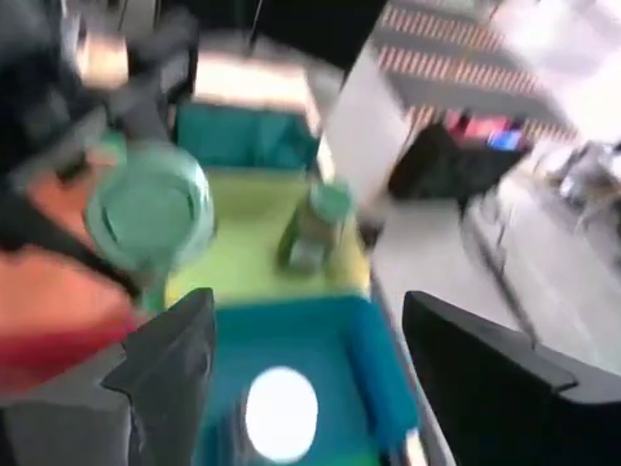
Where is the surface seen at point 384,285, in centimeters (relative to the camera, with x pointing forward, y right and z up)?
(164.6, 28.3, -20.2)

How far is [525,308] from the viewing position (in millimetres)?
1866

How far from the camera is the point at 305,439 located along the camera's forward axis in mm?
245

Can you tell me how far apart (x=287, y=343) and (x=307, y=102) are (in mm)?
385

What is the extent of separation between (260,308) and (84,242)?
0.17 meters

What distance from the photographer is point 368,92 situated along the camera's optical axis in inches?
96.95

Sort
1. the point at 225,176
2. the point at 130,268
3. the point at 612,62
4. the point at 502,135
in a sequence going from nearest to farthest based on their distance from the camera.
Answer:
the point at 130,268
the point at 225,176
the point at 502,135
the point at 612,62

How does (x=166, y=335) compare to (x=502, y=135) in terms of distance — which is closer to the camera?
(x=166, y=335)

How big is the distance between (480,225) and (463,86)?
1255mm

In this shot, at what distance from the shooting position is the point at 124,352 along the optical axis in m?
0.07

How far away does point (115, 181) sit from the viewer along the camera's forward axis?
0.17 metres

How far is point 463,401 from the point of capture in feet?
0.28

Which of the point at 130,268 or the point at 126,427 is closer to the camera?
the point at 126,427

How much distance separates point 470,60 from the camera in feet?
10.46

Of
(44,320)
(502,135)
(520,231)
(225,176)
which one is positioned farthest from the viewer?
(520,231)

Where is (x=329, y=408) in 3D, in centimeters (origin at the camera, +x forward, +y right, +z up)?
(37.3, 1.6, -15.6)

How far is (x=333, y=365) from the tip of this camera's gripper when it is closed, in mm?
308

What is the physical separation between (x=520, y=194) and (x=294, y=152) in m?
2.25

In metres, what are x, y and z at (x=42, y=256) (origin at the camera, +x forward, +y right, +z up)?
(0.350, -0.236, -0.021)

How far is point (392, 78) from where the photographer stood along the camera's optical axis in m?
2.61

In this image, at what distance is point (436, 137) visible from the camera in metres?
1.71

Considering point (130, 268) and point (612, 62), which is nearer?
point (130, 268)

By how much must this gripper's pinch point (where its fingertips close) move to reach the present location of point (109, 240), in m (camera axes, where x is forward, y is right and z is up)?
(0.069, -0.091, 0.016)

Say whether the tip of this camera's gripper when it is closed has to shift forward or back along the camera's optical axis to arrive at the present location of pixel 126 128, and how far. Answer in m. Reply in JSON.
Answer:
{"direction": "forward", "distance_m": 0.094}

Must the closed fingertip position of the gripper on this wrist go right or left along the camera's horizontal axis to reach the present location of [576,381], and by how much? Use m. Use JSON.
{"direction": "right", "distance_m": 0.037}

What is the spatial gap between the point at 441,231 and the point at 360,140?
60.5cm

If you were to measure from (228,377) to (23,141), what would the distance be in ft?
0.81
